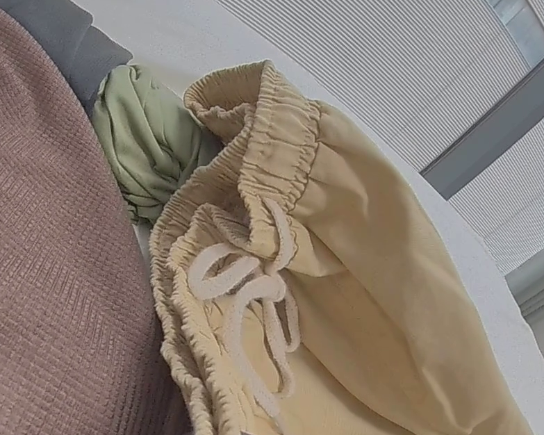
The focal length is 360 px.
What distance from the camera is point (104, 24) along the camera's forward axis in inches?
12.42

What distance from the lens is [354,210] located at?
0.522 ft

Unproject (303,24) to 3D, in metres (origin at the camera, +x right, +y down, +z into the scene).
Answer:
(0.104, -0.563, 1.007)

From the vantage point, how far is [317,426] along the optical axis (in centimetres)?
17.5

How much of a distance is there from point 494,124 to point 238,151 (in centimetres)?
152.6

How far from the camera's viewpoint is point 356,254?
16.2 cm

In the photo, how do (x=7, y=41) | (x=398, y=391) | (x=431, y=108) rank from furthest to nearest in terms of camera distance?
1. (x=431, y=108)
2. (x=398, y=391)
3. (x=7, y=41)

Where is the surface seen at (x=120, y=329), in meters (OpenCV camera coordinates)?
(-0.050, 0.038, 0.111)

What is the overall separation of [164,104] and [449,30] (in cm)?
123.8

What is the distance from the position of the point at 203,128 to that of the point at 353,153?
92 mm

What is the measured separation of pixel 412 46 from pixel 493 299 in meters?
0.861

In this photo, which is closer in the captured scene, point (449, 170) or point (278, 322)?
point (278, 322)

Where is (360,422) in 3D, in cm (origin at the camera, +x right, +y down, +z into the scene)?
(5.7, 12.2, 19.9)

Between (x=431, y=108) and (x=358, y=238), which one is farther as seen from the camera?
(x=431, y=108)

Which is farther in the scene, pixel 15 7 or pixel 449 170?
pixel 449 170

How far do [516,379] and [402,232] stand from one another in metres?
0.631

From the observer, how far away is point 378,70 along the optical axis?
123.1 cm

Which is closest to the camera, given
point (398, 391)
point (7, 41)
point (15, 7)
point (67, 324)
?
point (67, 324)

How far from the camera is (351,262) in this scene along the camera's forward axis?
6.45 inches

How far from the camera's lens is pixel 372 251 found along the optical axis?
16.0cm

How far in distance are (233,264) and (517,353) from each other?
0.859 m

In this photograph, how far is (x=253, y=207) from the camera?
0.146 metres

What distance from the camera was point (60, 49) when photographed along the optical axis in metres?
0.155
